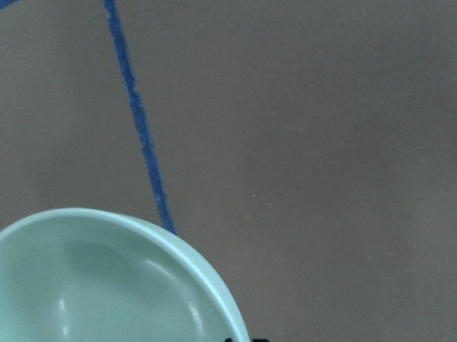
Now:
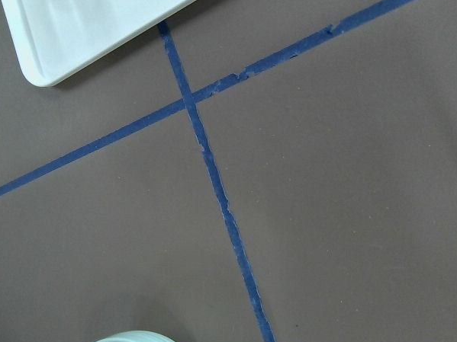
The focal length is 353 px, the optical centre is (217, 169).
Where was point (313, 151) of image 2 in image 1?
[235, 17]
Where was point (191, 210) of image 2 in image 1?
[92, 91]
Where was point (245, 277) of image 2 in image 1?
[149, 170]
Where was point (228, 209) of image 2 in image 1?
[134, 90]
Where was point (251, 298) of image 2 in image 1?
[155, 195]
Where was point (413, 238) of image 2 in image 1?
[336, 119]
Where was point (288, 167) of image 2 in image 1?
[205, 36]
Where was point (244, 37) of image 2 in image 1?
out of view
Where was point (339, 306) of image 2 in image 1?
[250, 201]
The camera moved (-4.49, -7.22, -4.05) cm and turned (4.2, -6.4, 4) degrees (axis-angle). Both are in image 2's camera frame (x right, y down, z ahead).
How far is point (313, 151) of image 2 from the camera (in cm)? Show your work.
Same point in image 1: (235, 17)
Lens distortion: small
Corrected for the turn = (235, 17) rotated by (-4.2, 6.4, -4) degrees = (264, 43)
Parallax in y = 43 - 151 = -108 px
Pixels from centre = 43 - 169 = -126 px
Depth = (focal length · move down - pixels from centre · move ahead) / parallax = (353 · (-7.22) - (-126) · (-4.05)) / (-108) = (-2548.66 - 510.3) / (-108) = -3058.96 / (-108) = 28.3 cm
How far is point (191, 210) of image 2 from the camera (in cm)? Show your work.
Same point in image 1: (92, 91)
Lens distortion: small
Corrected for the turn = (92, 91) rotated by (-4.2, 6.4, -4) degrees = (132, 127)
Parallax in y = 127 - 210 = -83 px
Pixels from centre = 127 - 169 = -42 px
Depth = (focal length · move down - pixels from centre · move ahead) / parallax = (353 · (-7.22) - (-42) · (-4.05)) / (-83) = (-2548.66 - 170.1) / (-83) = -2718.76 / (-83) = 32.8 cm
